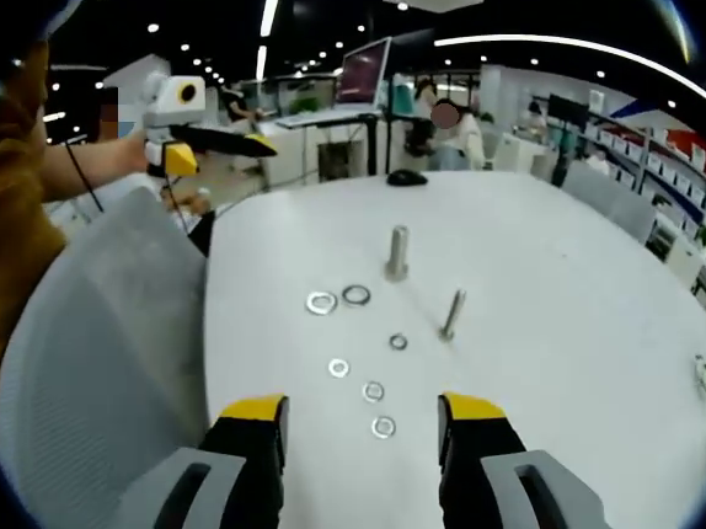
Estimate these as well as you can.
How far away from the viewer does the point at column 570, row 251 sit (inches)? approximately 15.6 in
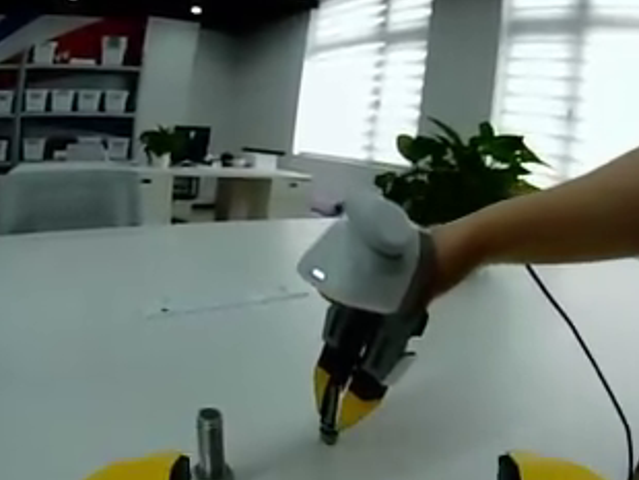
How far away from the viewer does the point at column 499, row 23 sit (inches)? approximately 96.0 in
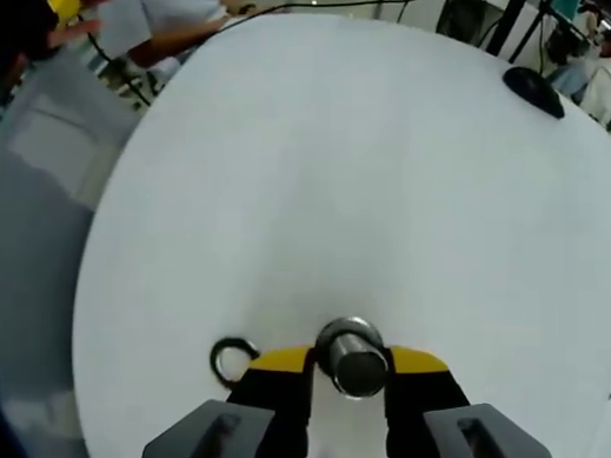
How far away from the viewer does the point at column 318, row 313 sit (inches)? approximately 5.3 in
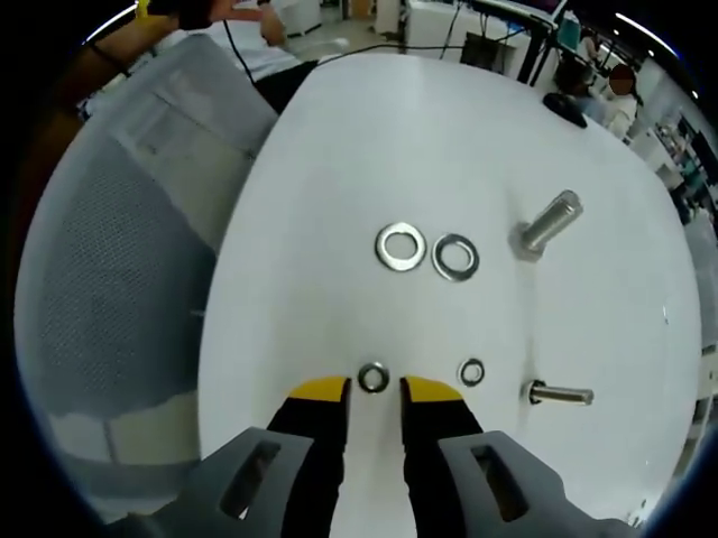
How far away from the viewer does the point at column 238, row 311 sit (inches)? approximately 5.9 in
